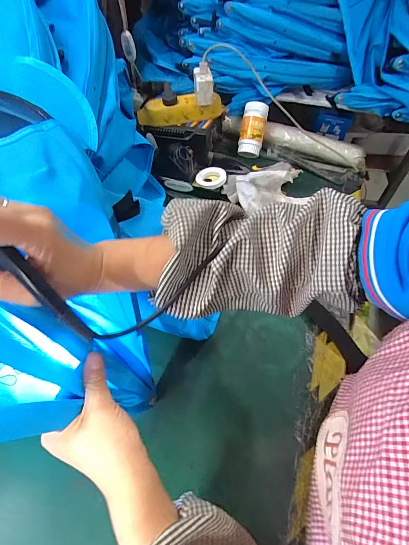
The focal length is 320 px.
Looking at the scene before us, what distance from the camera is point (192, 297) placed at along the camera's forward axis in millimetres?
294

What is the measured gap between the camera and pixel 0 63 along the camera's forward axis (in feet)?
1.37

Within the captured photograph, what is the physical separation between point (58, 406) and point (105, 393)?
0.04 metres

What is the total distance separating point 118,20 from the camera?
55.7cm

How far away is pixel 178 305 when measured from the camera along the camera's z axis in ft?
0.96

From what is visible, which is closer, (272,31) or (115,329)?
(115,329)

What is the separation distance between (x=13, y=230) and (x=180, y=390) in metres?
0.31

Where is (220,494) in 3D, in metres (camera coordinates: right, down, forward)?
(0.018, 0.245, 0.366)

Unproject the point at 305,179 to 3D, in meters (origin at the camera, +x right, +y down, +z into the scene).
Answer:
(0.210, -0.196, 0.654)

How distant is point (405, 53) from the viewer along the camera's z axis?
0.63 m

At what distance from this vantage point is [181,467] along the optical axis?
1.253ft

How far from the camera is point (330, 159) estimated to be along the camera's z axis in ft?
2.25

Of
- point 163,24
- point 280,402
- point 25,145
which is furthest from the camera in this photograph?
point 163,24

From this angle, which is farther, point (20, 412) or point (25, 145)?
point (25, 145)

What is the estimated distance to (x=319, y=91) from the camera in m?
0.73

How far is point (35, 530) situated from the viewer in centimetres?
35.1

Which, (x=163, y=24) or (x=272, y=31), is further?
(x=163, y=24)

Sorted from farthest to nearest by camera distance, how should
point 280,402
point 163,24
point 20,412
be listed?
1. point 163,24
2. point 280,402
3. point 20,412

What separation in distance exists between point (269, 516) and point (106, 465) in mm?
203

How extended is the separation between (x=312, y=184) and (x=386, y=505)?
576mm

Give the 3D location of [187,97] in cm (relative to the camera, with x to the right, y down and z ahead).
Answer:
(-3.5, -35.2, 62.4)

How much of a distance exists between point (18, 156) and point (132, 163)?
11.83 inches

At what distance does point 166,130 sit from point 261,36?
280 mm
